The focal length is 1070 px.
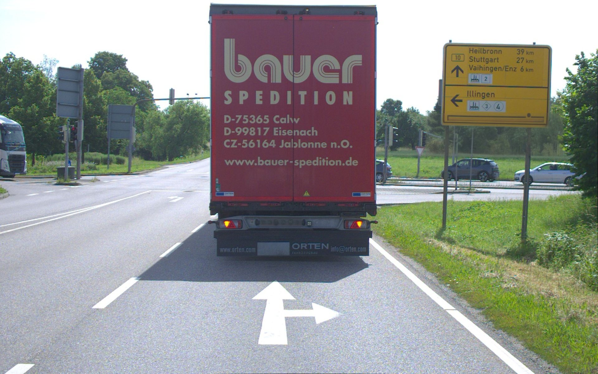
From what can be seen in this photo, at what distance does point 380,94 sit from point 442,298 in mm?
4391

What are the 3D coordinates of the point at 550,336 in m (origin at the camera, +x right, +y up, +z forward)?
(2.26, -1.35, 9.48)

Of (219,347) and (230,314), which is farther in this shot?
(230,314)

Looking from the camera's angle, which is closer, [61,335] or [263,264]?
[61,335]

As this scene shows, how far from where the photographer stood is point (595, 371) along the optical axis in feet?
26.1

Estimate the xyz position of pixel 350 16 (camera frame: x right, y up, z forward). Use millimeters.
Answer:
(807, 2484, 16021)

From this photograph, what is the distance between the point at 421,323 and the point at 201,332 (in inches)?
86.9

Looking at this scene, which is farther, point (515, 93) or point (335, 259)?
point (515, 93)

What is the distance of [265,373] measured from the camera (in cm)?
776

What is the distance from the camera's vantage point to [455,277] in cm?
1449

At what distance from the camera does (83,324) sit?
396 inches

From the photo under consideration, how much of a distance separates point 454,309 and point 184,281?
13.0 ft

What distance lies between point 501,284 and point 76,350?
6261 mm

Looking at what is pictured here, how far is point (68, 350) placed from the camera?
8.57 m

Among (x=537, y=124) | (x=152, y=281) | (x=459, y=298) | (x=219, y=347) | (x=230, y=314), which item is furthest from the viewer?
(x=537, y=124)

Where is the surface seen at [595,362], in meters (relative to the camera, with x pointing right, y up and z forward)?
(2.29, -1.36, 8.20)

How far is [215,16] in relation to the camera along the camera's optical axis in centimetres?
1591

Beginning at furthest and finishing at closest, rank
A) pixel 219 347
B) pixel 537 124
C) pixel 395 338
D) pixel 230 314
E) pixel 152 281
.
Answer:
1. pixel 537 124
2. pixel 152 281
3. pixel 230 314
4. pixel 395 338
5. pixel 219 347

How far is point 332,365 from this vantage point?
808 cm

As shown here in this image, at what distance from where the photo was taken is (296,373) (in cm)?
779

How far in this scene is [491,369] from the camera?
8.00 metres

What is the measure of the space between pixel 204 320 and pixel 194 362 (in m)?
2.13

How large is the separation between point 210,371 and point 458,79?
18.2 meters
